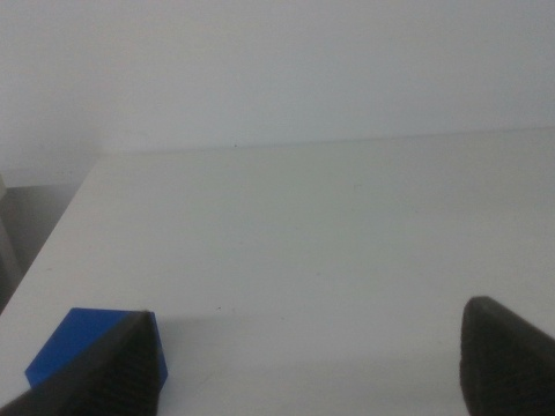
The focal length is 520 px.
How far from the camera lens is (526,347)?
0.290ft

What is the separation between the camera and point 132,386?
10.1 cm

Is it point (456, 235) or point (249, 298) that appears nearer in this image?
point (249, 298)

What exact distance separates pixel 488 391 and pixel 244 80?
54.7cm

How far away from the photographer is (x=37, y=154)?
663mm

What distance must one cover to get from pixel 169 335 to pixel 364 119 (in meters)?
0.378

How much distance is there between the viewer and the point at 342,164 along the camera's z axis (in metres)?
0.584

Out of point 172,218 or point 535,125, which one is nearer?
point 172,218

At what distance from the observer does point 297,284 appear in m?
0.399

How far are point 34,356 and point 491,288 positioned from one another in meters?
0.320

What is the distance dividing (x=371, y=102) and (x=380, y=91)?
16mm

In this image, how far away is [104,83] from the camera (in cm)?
61.7

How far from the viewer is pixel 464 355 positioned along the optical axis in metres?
0.115

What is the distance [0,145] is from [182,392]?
479mm

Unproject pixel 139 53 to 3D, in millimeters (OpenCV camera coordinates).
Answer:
(-155, -174, 599)

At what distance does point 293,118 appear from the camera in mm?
632

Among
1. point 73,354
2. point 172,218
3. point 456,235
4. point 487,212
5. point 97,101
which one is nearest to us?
point 73,354

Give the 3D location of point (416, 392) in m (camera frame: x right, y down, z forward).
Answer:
(0.081, 0.107, 0.301)

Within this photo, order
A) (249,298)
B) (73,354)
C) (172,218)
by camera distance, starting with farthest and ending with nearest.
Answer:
(172,218)
(249,298)
(73,354)

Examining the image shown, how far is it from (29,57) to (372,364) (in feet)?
1.683

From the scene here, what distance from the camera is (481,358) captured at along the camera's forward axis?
0.105m

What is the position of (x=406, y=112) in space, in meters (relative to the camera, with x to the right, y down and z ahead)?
(0.156, -0.115, 0.626)

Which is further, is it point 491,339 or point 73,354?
point 73,354
